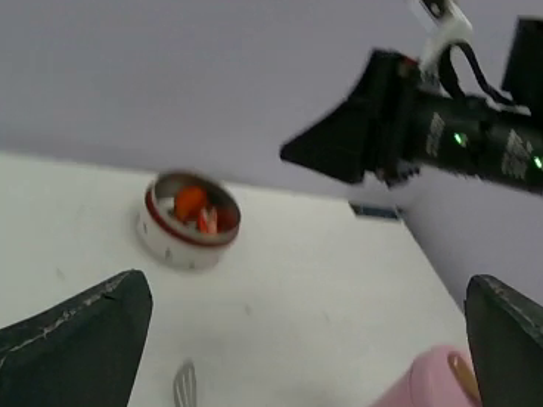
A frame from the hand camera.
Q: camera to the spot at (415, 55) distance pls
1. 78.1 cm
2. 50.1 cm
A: 1
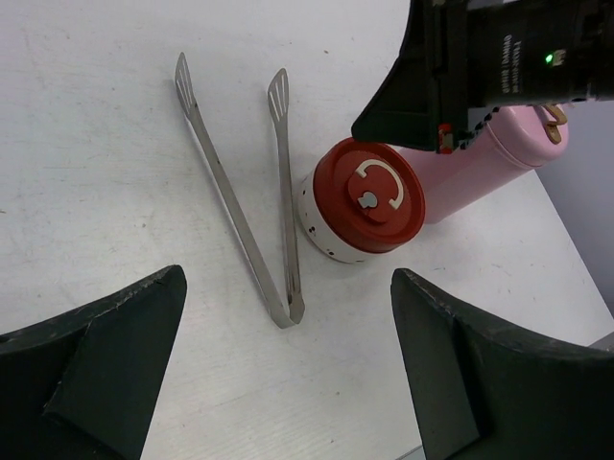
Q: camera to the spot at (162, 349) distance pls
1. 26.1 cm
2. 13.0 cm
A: 2
